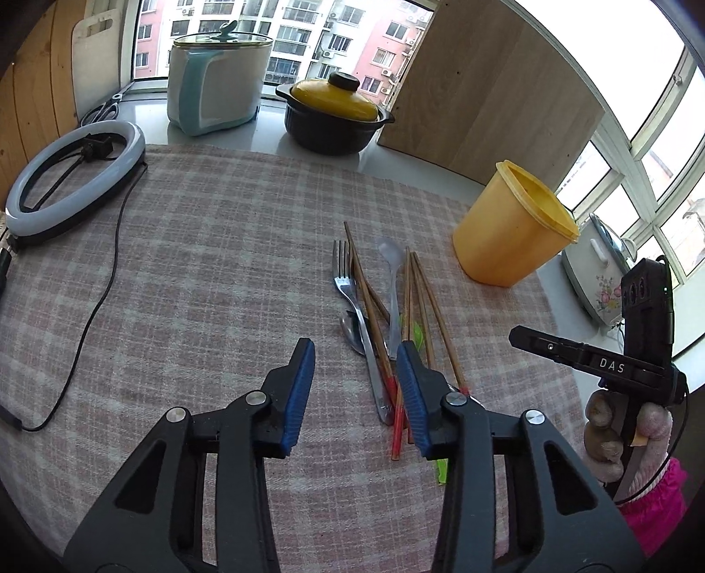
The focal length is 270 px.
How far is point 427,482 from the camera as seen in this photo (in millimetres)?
180

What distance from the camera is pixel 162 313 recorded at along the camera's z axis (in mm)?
185

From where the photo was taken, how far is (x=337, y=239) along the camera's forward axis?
299mm

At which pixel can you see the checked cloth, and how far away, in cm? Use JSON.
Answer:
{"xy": [198, 264], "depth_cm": 22.2}

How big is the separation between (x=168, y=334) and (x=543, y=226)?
375mm

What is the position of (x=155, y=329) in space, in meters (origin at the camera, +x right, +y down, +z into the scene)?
(-0.161, 0.041, 0.176)

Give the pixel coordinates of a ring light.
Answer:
(75,176)

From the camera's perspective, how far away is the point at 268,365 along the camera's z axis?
200 millimetres

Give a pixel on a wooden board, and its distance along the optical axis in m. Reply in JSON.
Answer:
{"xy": [484, 97], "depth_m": 0.407}

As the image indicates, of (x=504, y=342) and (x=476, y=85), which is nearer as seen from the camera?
(x=504, y=342)

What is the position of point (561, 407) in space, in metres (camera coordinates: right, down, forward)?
(0.300, 0.184, 0.272)

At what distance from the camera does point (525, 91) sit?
386 millimetres

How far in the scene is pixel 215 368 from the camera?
7.15 inches

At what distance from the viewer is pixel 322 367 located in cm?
21.4

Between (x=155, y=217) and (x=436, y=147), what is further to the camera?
(x=436, y=147)

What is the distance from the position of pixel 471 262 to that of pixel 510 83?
1.359ft

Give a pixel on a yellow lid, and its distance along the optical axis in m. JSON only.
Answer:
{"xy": [330, 97], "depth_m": 0.328}

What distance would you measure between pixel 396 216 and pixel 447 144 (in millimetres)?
272

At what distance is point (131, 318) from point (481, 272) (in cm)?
39.2

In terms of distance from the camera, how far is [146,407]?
141 mm

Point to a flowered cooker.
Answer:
[595,273]

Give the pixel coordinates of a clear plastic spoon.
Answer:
(392, 260)
